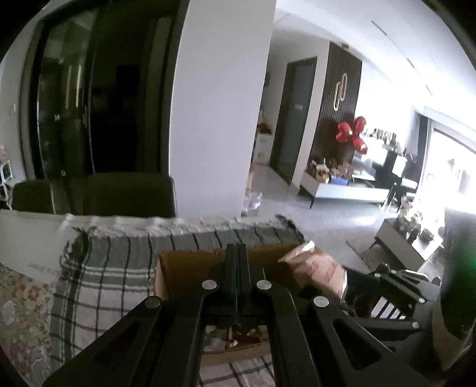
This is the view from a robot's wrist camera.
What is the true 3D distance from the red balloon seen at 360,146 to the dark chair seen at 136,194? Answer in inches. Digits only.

99.4

